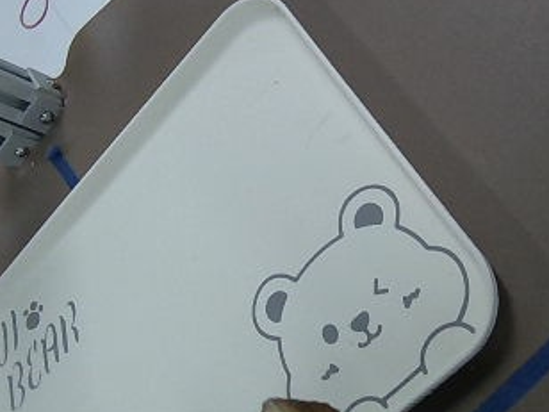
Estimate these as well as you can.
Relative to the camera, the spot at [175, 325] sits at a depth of 481 millimetres.
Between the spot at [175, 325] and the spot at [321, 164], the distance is 130 millimetres.
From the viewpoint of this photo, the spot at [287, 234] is 445 millimetres away.
